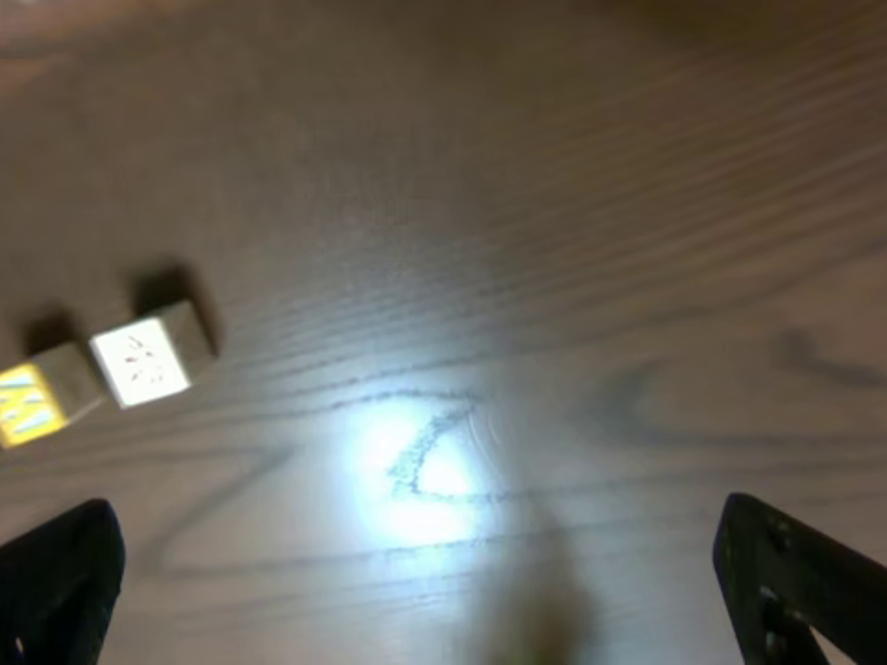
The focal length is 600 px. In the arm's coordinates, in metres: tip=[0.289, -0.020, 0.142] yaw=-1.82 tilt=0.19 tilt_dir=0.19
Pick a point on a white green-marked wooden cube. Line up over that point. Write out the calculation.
White green-marked wooden cube: pixel (156, 353)
Spot straight below the gripper: (439, 319)
Error right in the picture ~ -0.106 m
Error up in the picture ~ -0.009 m
Picture right, in the arm's axes = (cos(yaw), sin(yaw)) = (cos(-1.82), sin(-1.82)) = (-0.247, -0.969)
Picture up, in the arm's axes = (-sin(yaw), cos(yaw)) = (0.969, -0.247)
Move = error right * picture right + error up * picture up = -0.106 * (-0.247, -0.969) + (-0.009) * (0.969, -0.247) = (0.017, 0.105) m
New position = tip + move = (0.289, -0.020) + (0.017, 0.105) = (0.306, 0.085) m
Distance to move = sqrt(0.017**2 + 0.105**2) = 0.106 m
Already lined up (within 0.02 m)? 0.106 >= 0.02, so no
